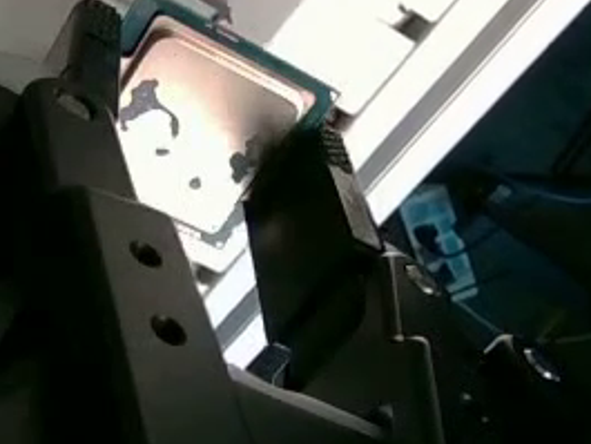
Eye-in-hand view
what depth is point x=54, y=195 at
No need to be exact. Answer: Somewhere near 0.09 meters.
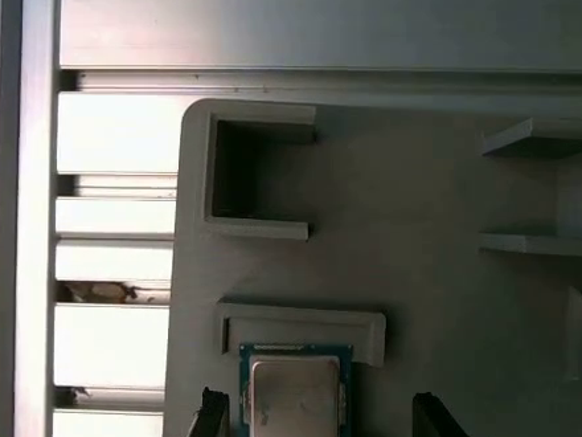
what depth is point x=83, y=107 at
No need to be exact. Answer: Somewhere near 0.19 meters.
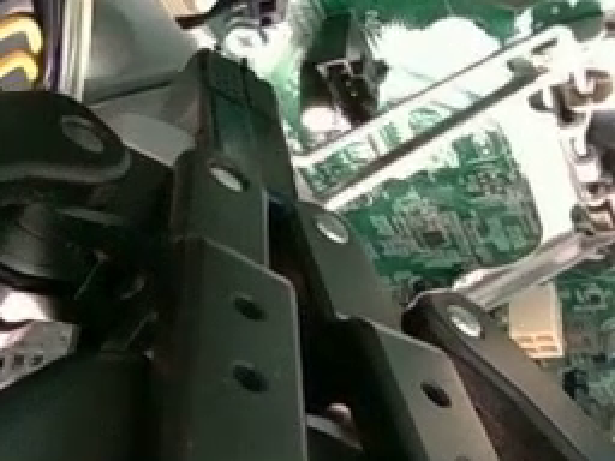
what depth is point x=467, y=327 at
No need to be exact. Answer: Somewhere near 0.12 meters.
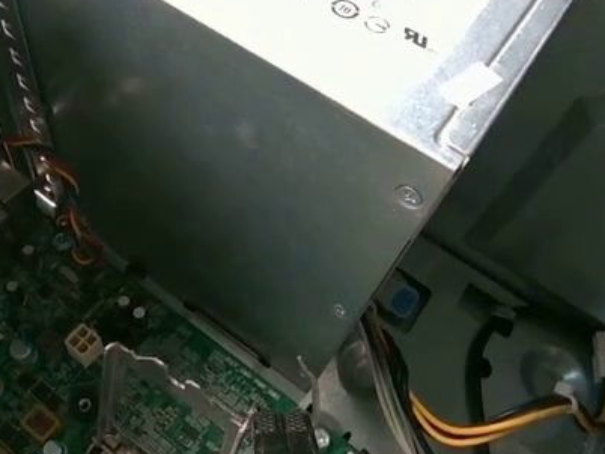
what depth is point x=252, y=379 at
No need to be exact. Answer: Somewhere near 0.23 meters.
